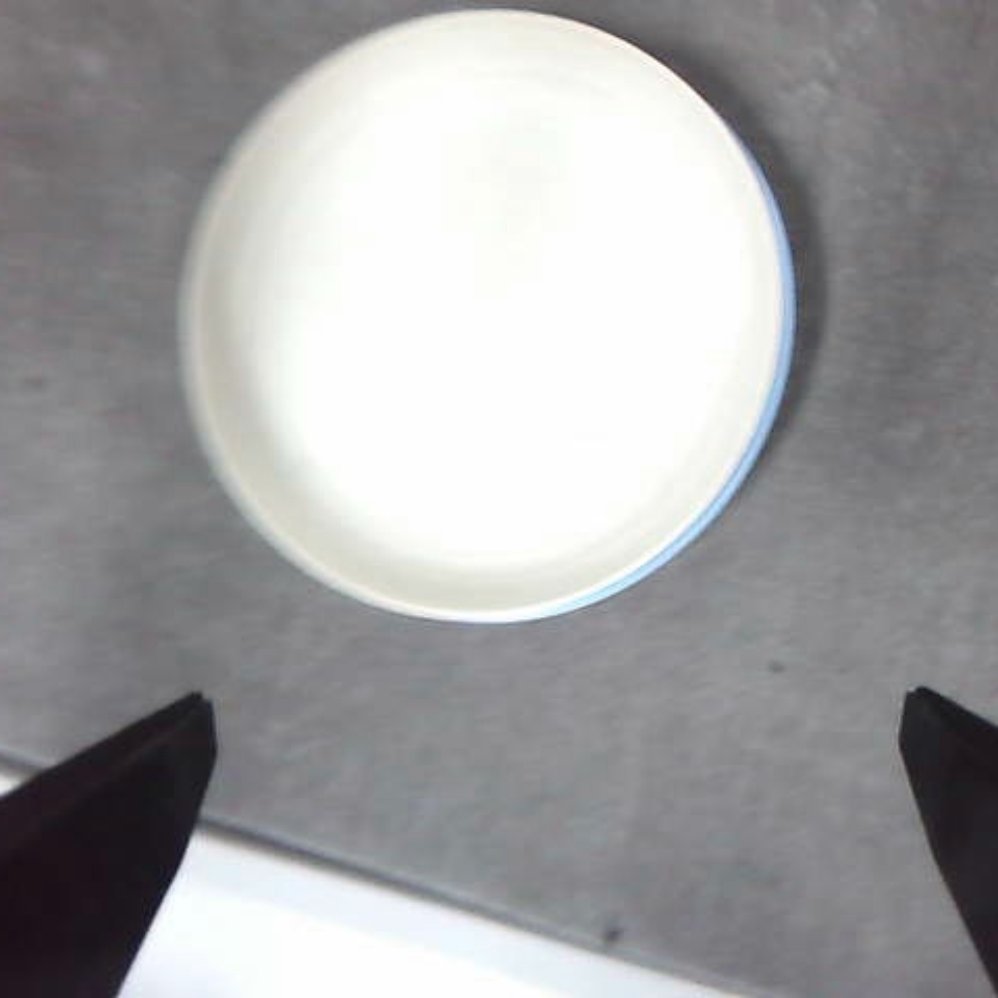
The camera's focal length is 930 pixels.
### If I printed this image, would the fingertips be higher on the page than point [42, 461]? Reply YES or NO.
NO

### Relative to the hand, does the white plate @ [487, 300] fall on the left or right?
left

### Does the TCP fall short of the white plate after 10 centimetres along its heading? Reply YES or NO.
YES

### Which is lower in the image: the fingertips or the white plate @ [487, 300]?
the fingertips

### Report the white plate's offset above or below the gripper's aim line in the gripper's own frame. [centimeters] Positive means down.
-1.5

